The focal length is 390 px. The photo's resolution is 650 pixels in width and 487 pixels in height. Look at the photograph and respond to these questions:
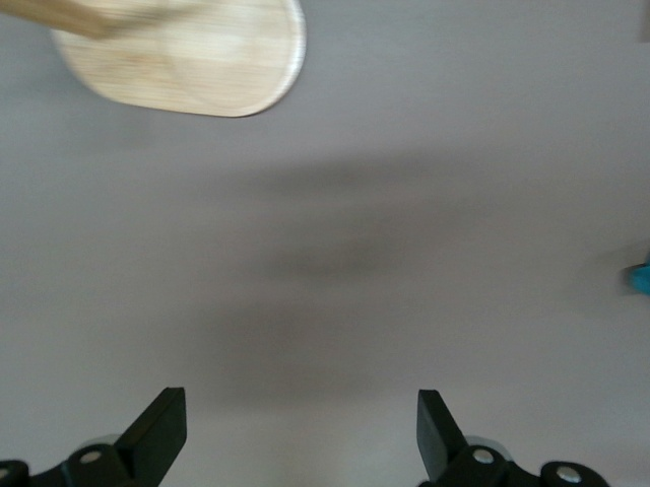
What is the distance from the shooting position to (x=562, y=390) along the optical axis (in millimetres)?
490

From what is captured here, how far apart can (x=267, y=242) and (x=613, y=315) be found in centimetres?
40.6

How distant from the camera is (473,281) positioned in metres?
0.44

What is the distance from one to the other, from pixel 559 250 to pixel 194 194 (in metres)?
0.40

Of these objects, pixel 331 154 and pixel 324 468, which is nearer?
pixel 331 154

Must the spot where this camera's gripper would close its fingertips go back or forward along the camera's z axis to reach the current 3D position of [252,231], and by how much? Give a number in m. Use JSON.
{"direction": "forward", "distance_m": 0.257}

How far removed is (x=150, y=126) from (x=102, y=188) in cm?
8.6

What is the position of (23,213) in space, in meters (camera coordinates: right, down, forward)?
(-0.324, -0.037, 0.416)

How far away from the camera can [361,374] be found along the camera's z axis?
0.48m

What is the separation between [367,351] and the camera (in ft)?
1.55

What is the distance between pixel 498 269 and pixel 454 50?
230 millimetres

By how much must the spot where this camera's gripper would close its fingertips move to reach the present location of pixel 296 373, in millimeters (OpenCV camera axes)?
(-29, 93, 321)

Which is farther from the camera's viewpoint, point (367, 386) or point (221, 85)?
point (367, 386)

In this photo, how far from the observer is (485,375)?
19.05 inches

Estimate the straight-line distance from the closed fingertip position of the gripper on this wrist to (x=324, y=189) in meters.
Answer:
0.27

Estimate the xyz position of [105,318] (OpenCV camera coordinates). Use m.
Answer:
(-0.262, 0.083, 0.460)

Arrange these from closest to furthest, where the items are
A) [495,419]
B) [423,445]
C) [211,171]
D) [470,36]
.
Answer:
1. [423,445]
2. [470,36]
3. [211,171]
4. [495,419]

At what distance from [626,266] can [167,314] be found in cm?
52.1

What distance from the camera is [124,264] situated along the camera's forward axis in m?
0.44

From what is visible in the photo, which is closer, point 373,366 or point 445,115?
point 445,115

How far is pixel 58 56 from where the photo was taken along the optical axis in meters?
0.36

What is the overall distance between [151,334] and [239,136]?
10.17 inches

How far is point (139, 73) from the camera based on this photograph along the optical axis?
36.3 cm

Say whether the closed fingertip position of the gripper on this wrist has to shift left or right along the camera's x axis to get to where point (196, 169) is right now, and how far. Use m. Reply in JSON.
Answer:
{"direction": "left", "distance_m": 0.123}

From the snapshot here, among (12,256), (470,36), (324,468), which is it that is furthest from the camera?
(324,468)

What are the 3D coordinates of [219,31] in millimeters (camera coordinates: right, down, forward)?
(-96, -192, 348)

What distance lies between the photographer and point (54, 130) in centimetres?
38.6
